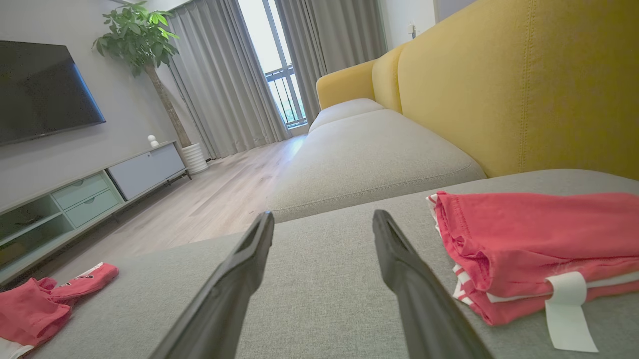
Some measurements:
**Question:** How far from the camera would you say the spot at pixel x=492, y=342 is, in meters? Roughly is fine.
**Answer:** 0.17 meters.

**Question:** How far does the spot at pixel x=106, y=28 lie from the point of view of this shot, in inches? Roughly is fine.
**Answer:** 105 inches.

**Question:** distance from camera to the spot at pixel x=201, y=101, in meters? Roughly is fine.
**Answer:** 3.69 meters.

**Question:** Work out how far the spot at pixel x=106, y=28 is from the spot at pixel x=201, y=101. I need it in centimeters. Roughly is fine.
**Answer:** 131 centimeters.

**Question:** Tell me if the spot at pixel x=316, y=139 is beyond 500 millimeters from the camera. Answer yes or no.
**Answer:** Yes.

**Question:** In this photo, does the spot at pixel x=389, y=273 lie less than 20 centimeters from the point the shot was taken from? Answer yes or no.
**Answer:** Yes.

